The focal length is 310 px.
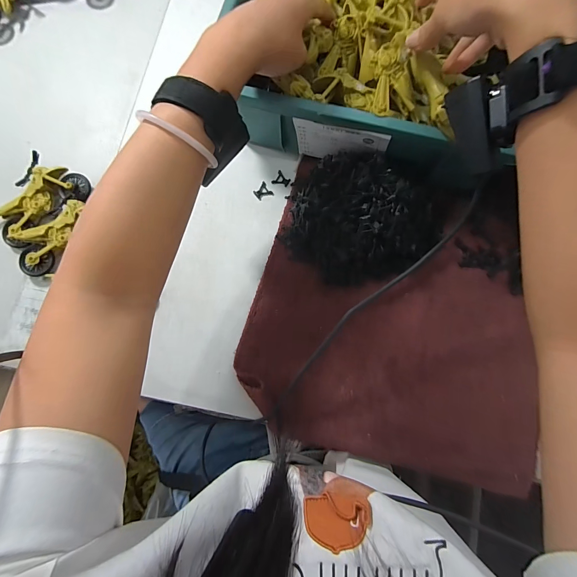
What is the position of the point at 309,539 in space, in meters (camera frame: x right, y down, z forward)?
(0.014, 0.166, 0.206)

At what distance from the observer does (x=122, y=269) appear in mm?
203

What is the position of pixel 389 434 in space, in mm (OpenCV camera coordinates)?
(111, 161, 343)

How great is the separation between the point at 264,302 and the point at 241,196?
0.144m

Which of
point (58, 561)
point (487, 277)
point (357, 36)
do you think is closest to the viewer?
point (58, 561)

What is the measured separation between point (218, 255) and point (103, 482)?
266 millimetres

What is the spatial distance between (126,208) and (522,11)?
10.61 inches

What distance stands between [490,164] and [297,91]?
19.5 cm

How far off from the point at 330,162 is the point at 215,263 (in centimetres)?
18.4

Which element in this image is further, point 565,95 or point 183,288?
point 183,288

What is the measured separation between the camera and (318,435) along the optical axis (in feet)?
1.111

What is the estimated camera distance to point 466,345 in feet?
1.202

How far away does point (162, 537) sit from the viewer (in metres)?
0.169

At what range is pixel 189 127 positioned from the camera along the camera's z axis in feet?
0.731

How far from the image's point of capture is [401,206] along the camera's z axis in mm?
330

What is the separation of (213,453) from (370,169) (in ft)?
1.515

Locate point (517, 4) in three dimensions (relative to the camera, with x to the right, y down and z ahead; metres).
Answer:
(0.136, -0.169, 0.185)

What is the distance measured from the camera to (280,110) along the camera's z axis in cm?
32.5

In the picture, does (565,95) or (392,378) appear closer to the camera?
(565,95)

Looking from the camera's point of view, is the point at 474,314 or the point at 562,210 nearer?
the point at 562,210

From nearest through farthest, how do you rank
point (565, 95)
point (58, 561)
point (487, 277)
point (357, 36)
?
1. point (58, 561)
2. point (565, 95)
3. point (357, 36)
4. point (487, 277)

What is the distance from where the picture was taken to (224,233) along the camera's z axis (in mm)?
393

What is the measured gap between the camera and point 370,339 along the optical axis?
36.5cm
